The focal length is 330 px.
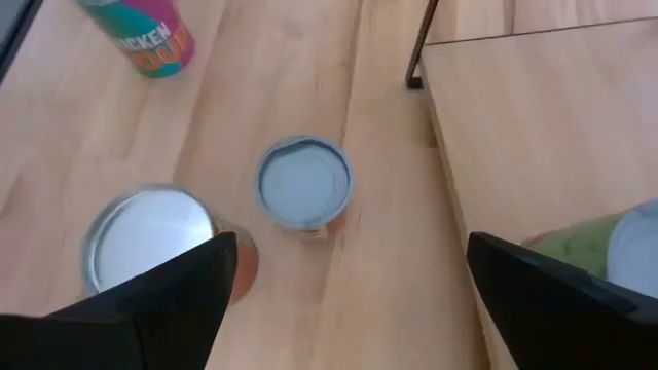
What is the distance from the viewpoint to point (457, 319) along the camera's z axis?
0.240m

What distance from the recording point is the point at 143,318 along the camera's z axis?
6.1 cm

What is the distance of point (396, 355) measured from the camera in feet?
0.769

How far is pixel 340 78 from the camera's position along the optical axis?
0.306m

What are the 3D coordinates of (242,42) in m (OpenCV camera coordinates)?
(-0.082, -0.140, 0.323)

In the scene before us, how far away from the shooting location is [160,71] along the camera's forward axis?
30.3 centimetres

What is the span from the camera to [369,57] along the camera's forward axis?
0.312 metres

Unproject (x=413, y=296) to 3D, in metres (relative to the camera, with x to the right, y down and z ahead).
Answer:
(0.064, 0.081, 0.246)

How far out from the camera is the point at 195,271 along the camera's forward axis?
0.079 meters

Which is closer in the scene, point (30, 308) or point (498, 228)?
point (498, 228)

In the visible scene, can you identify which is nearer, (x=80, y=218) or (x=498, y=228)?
(x=498, y=228)

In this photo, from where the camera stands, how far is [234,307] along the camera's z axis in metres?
0.248

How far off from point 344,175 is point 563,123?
16.1cm

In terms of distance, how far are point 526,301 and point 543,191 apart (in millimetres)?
172

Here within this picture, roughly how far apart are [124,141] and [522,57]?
0.337m

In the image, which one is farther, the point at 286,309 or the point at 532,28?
the point at 532,28

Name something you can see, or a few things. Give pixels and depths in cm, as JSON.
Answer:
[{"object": "silver-topped orange can", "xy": [149, 242], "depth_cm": 16.8}, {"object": "pale-blue-topped can", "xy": [304, 185], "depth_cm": 22.2}]

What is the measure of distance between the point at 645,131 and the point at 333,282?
0.245 metres
